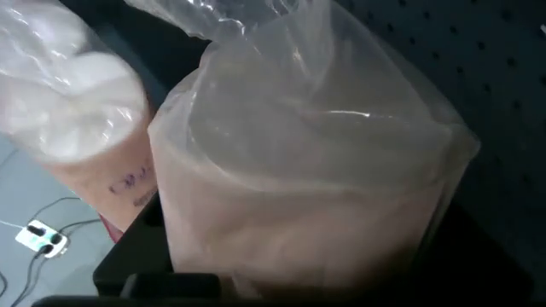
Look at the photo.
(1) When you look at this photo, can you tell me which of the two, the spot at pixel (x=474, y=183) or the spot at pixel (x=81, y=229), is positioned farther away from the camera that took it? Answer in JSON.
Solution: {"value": "spot at pixel (x=81, y=229)"}
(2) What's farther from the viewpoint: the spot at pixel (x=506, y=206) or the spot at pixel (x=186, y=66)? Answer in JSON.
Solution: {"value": "spot at pixel (x=186, y=66)"}
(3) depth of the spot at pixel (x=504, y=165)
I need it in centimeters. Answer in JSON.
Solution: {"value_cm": 24.3}
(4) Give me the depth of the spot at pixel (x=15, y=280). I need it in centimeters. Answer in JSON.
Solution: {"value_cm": 112.2}
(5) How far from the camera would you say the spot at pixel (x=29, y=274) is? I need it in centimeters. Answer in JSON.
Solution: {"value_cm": 113.3}
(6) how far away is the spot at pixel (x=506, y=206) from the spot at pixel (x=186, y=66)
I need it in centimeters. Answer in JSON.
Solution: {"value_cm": 44.6}
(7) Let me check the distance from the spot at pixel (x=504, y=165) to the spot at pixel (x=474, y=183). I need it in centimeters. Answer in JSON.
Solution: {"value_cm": 3.2}
